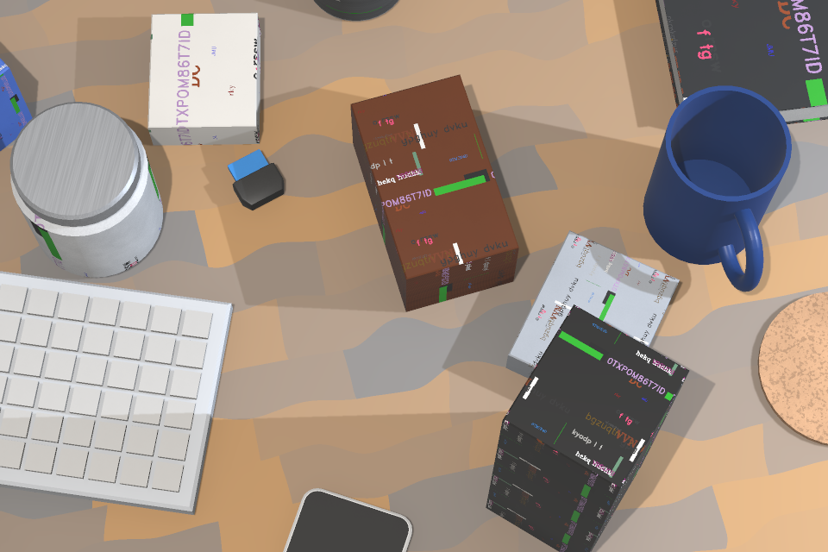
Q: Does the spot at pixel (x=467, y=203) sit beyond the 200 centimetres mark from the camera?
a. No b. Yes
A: a
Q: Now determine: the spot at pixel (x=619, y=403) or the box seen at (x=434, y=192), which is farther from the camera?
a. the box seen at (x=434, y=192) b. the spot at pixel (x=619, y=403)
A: a
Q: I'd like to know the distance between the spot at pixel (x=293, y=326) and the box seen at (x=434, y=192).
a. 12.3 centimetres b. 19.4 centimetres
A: a
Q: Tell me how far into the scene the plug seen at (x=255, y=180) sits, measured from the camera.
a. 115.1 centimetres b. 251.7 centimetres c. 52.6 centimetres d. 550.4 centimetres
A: a
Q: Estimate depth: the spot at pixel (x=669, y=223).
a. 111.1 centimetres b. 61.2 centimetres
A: a
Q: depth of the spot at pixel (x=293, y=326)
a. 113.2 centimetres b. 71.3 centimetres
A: a
